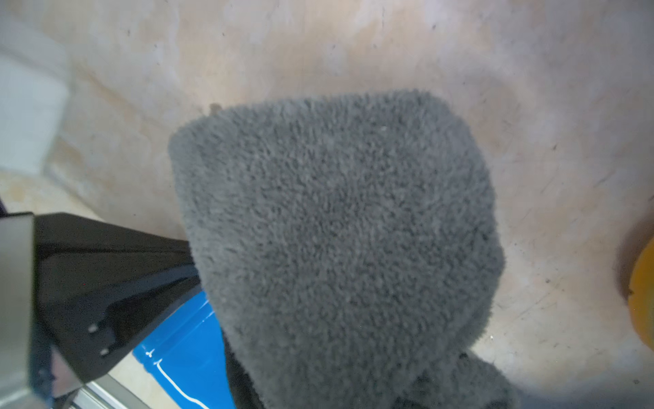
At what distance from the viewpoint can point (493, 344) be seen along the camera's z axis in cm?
14.5

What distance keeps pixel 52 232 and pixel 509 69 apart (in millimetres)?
207

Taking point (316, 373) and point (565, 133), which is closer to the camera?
point (316, 373)

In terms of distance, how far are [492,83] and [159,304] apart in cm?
20.2

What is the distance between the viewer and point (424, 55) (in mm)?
117

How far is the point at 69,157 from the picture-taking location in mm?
158

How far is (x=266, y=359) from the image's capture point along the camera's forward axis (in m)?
0.066

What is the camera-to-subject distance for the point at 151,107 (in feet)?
0.468

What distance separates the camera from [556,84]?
112mm

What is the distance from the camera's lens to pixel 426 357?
0.216 feet

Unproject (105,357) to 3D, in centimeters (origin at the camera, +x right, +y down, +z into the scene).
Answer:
(-9.8, 5.9, 10.3)

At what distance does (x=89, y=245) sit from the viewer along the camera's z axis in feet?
0.283

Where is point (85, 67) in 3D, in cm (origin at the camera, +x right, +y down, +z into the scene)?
(-14.7, -8.5, 14.2)

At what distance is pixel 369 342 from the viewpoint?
0.215ft

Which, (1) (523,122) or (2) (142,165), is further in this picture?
(2) (142,165)

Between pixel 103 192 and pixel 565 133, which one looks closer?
pixel 565 133

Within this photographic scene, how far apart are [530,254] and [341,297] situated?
130 mm

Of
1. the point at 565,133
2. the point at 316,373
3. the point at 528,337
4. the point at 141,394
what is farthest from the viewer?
the point at 141,394

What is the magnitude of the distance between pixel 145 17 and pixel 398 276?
0.186 m

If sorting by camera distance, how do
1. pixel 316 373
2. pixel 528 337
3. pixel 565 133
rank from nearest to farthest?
pixel 316 373 → pixel 565 133 → pixel 528 337

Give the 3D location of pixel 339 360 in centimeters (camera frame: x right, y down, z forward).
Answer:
(0.5, 3.8, 6.5)

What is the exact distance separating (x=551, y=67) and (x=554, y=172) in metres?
0.048

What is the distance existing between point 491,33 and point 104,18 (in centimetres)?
21.2
